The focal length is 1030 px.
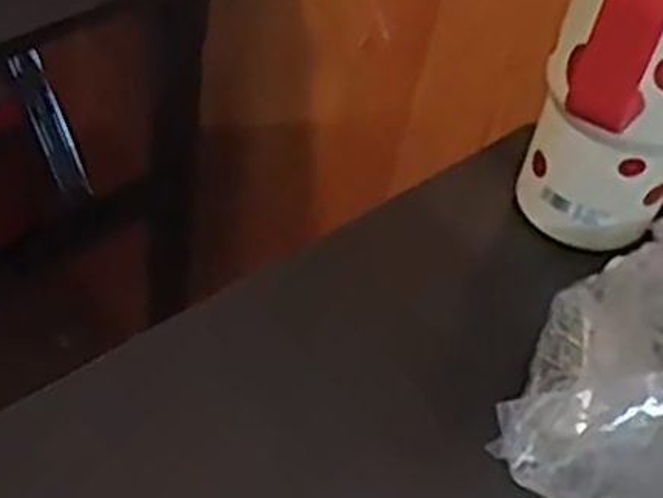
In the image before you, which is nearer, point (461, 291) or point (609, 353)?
point (609, 353)

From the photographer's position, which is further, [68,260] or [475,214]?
[68,260]

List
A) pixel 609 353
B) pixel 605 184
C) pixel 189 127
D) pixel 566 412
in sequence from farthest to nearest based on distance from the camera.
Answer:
pixel 189 127 > pixel 605 184 > pixel 609 353 > pixel 566 412

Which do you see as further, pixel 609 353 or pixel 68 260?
pixel 68 260

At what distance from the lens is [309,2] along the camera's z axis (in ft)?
2.621

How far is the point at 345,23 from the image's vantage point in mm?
785

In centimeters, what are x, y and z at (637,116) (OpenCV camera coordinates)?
(13.7, -6.0, 50.0)

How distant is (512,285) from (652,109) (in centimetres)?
13.0

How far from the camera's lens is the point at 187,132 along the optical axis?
0.892 m

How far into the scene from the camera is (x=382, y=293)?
56.1 centimetres

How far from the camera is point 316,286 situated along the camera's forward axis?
1.780 ft

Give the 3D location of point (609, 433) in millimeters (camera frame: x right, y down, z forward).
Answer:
(97, 66, 388)

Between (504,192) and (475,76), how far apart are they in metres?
0.138

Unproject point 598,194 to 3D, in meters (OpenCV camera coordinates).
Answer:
(0.132, -0.028, 0.547)

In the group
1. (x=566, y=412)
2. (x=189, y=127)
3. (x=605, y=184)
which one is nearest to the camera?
(x=566, y=412)

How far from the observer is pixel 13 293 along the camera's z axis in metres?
0.878

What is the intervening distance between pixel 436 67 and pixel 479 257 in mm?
192

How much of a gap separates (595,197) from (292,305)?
0.161 meters

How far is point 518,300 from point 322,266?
0.118 metres

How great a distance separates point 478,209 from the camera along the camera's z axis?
582 millimetres

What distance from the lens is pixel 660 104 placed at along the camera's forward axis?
0.499m

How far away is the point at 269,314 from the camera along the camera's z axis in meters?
0.532

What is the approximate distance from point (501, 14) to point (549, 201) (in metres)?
0.157
